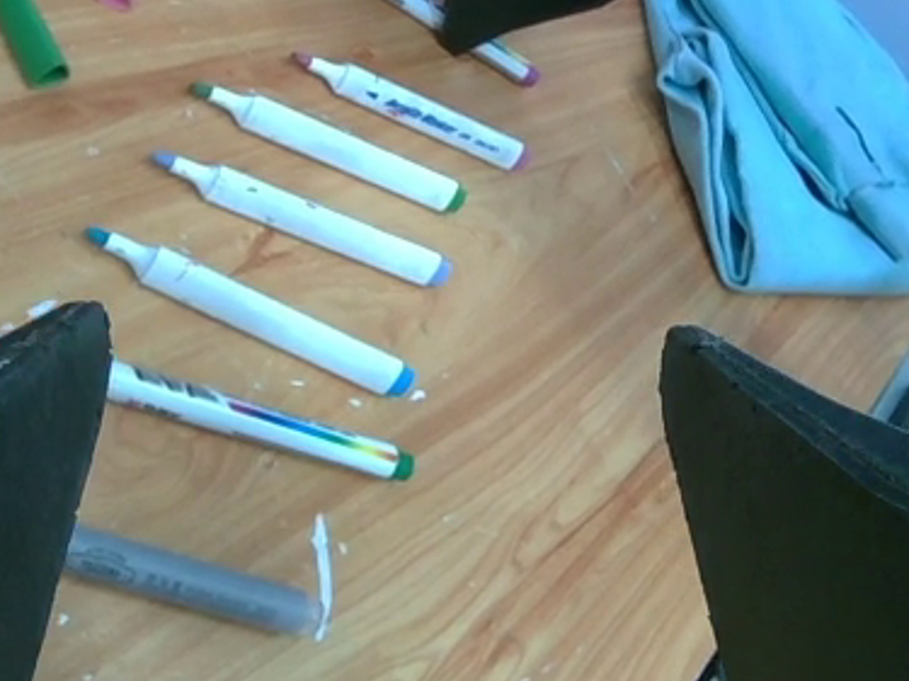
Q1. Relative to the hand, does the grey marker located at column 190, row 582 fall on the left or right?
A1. left

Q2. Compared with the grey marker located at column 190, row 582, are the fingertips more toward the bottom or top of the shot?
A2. top

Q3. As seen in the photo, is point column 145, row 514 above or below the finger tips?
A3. below

